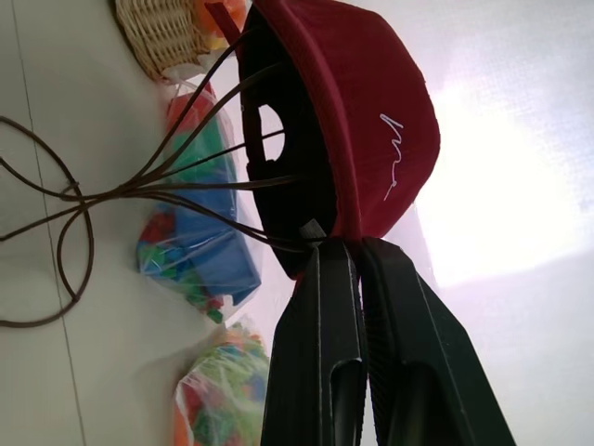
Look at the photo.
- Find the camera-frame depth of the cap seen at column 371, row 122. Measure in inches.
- 5.1 in
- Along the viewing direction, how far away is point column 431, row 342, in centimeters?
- 6.2 cm
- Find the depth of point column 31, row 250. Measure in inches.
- 10.3 in
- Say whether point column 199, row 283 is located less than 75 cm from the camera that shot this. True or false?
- true
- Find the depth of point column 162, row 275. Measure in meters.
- 0.399 m
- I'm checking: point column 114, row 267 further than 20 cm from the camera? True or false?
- true
